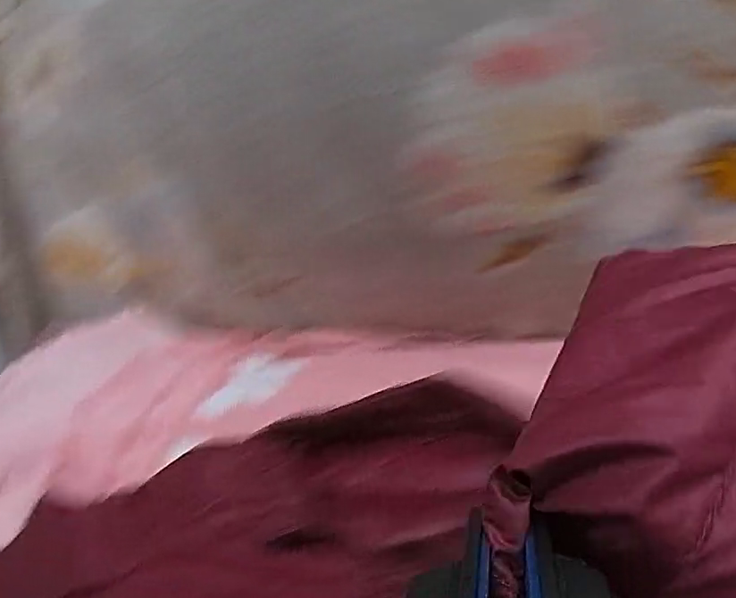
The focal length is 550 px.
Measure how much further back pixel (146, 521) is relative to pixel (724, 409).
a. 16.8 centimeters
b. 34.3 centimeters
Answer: b. 34.3 centimeters
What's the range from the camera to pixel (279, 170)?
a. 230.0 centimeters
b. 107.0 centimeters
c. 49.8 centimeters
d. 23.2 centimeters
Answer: c. 49.8 centimeters
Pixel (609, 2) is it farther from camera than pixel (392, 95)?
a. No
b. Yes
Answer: a. No
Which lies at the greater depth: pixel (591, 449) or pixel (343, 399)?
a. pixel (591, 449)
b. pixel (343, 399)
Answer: b. pixel (343, 399)
